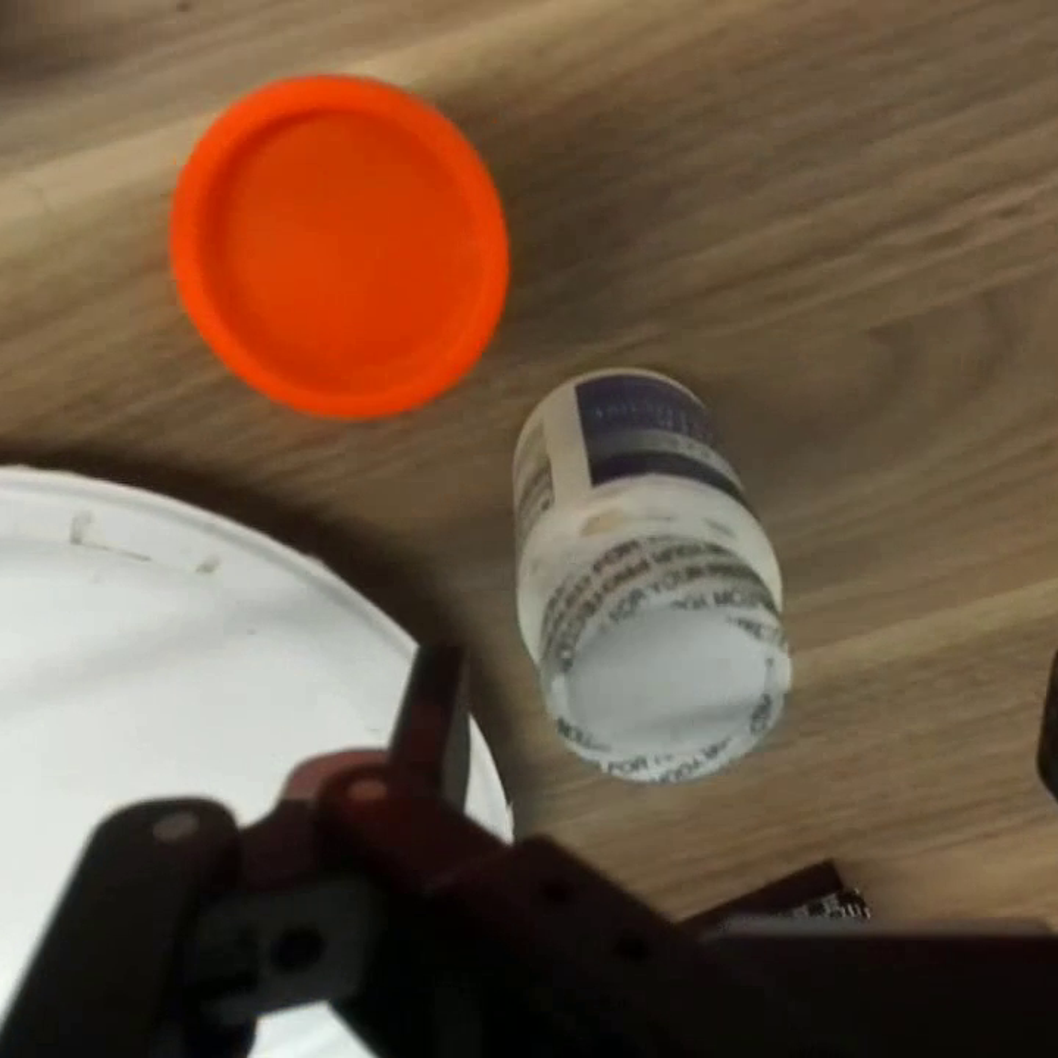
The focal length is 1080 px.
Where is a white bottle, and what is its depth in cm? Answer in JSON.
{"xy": [653, 637], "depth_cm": 16.4}
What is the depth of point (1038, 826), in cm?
30.4
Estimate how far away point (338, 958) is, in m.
0.115
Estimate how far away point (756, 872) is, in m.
0.307
